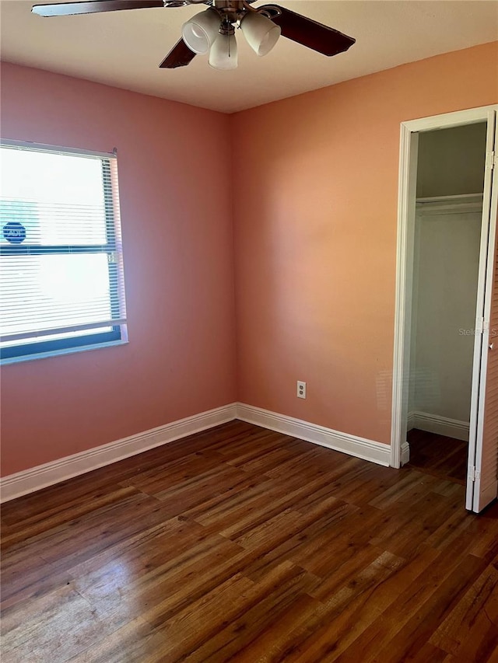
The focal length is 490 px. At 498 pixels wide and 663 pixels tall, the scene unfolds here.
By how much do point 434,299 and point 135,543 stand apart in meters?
2.65

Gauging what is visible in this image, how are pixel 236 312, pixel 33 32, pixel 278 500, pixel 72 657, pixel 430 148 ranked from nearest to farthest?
pixel 72 657
pixel 33 32
pixel 278 500
pixel 430 148
pixel 236 312

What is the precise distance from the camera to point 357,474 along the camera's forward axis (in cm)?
317

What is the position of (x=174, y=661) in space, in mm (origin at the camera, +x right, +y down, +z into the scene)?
(-269, 1196, 1771)

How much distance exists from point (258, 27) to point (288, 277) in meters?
2.18

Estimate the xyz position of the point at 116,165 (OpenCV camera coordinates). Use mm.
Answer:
(-880, -1105, 3242)

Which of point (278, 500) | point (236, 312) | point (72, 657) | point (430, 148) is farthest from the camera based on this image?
point (236, 312)

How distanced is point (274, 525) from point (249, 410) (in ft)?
5.25

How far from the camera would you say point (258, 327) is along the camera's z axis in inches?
158

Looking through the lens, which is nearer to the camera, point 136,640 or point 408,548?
point 136,640

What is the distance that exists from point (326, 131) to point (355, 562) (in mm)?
2643

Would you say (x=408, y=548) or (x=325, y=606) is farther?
(x=408, y=548)

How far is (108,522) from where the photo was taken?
2676 mm

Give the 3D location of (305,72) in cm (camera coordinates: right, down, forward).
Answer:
(34, -157, 296)

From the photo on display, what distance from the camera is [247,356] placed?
4133mm

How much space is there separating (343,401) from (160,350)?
139 cm

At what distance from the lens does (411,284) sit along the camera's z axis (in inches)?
123

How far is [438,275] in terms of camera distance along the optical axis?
363 centimetres

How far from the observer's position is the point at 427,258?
144 inches

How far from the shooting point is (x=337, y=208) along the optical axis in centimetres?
332

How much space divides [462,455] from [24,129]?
3512mm

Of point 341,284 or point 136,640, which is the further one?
point 341,284

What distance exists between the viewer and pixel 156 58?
106 inches
